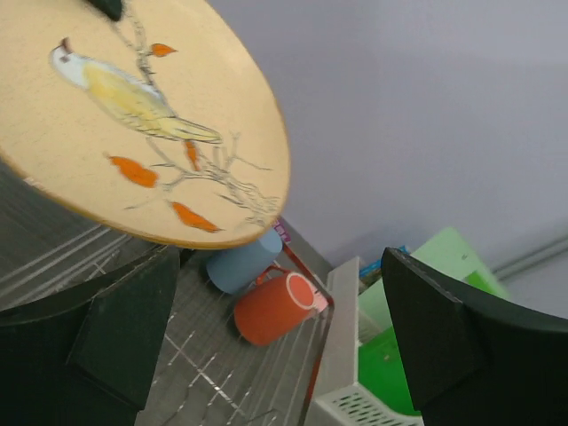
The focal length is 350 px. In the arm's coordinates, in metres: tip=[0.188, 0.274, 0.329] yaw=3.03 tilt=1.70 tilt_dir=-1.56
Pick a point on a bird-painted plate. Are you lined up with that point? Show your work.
Bird-painted plate: at (134, 115)
Where the gripper would land if lowered straight down: below the image
Error right in the image ≈ -0.077 m
Error up in the image ≈ 0.089 m
Image right, in the arm's axes = (cos(yaw), sin(yaw)) = (cos(3.03), sin(3.03)) = (-0.994, 0.111)
Image up, in the arm's axes = (-sin(yaw), cos(yaw)) = (-0.111, -0.994)
Move = error right × image right + error up × image up = -0.077 × (-0.994, 0.111) + 0.089 × (-0.111, -0.994) = (0.067, -0.097) m
Goal = tip + move = (0.188, 0.274) + (0.067, -0.097) = (0.255, 0.177) m
Distance to move = √(0.067² + (-0.097)²) = 0.118 m
Lined up (within 0.02 m)? 0.118 ≥ 0.02, so no
